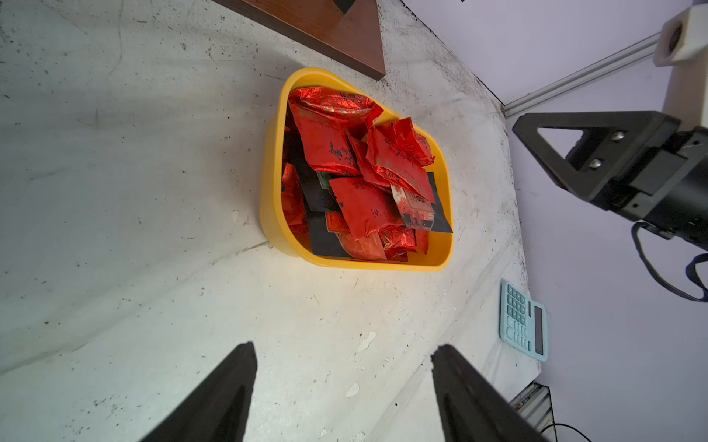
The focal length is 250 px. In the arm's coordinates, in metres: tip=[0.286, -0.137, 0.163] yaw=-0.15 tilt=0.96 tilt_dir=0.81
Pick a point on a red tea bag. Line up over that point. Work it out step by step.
Red tea bag: at (367, 206)
Where the gripper would land: (234, 323)
Error right in the picture ≈ 0.083 m
Error up in the picture ≈ 0.093 m
Picture right, in the arm's axes = (cos(yaw), sin(yaw)) = (cos(-0.15), sin(-0.15)) = (0.989, -0.149)
Picture up, in the arm's axes = (-sin(yaw), cos(yaw)) = (0.149, 0.989)
Move = error right * picture right + error up * picture up = 0.083 * (0.989, -0.149) + 0.093 * (0.149, 0.989) = (0.096, 0.080) m
Goal = tip + move = (0.286, -0.137) + (0.096, 0.080) = (0.382, -0.057) m
Distance to move = sqrt(0.096^2 + 0.080^2) = 0.125 m
Lined up before moving (within 0.02 m)? 0.125 >= 0.02, so no
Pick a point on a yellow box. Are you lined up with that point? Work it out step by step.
Yellow box: at (308, 77)
Where the gripper would land: (234, 323)
Error right in the picture ≈ 0.018 m
Error up in the picture ≈ 0.188 m
Picture right, in the arm's axes = (cos(yaw), sin(yaw)) = (cos(-0.15), sin(-0.15)) = (0.989, -0.149)
Picture up, in the arm's axes = (-sin(yaw), cos(yaw)) = (0.149, 0.989)
Move = error right * picture right + error up * picture up = 0.018 * (0.989, -0.149) + 0.188 * (0.149, 0.989) = (0.046, 0.183) m
Goal = tip + move = (0.286, -0.137) + (0.046, 0.183) = (0.332, 0.046) m
Distance to move = sqrt(0.046^2 + 0.183^2) = 0.189 m
Lined up (within 0.02 m)? 0.189 >= 0.02, so no
